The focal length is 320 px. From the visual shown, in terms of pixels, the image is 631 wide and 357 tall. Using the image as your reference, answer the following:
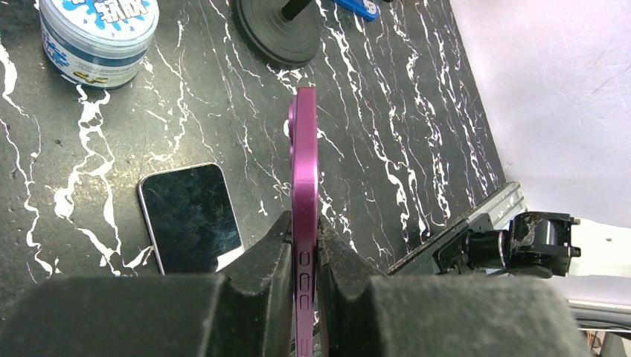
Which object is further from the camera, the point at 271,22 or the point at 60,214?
the point at 271,22

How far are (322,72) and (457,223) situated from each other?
341 millimetres

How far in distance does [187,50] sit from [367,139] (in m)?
0.246

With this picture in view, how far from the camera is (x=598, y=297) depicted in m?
0.659

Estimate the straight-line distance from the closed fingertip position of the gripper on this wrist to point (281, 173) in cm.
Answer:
19.7

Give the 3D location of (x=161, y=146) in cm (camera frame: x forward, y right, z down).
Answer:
(27.3, -12.6, -3.0)

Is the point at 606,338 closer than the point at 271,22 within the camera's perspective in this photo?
No

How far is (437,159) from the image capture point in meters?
0.542

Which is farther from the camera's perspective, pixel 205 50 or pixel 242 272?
pixel 205 50

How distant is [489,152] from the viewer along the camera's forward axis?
67.9cm

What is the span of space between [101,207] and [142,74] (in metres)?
0.118

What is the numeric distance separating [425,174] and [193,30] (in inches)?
15.19

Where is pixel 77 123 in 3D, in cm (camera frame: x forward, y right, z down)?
(23.8, -17.4, -4.3)

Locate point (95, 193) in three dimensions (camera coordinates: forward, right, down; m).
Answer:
(0.238, -0.160, 0.008)

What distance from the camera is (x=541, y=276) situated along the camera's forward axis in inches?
16.98

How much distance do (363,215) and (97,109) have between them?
300 millimetres

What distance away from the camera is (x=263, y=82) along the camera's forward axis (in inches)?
13.79

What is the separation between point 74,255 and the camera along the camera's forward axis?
0.223m

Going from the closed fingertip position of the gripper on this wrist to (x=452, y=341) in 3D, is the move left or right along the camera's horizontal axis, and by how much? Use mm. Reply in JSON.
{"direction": "right", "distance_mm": 16}

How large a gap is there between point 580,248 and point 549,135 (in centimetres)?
33.0

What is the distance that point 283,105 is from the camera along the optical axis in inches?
14.22

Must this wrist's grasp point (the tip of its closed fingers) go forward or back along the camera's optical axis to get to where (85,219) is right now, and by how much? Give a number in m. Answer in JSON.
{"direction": "forward", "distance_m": 0.082}

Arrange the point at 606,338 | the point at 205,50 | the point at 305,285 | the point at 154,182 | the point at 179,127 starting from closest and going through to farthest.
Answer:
the point at 305,285 < the point at 154,182 < the point at 179,127 < the point at 205,50 < the point at 606,338

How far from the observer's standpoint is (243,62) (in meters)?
0.338

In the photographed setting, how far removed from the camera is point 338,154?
400 millimetres

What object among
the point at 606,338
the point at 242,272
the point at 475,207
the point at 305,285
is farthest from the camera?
the point at 606,338

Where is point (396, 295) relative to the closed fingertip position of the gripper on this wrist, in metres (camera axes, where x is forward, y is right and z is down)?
(-0.117, 0.011, -0.006)
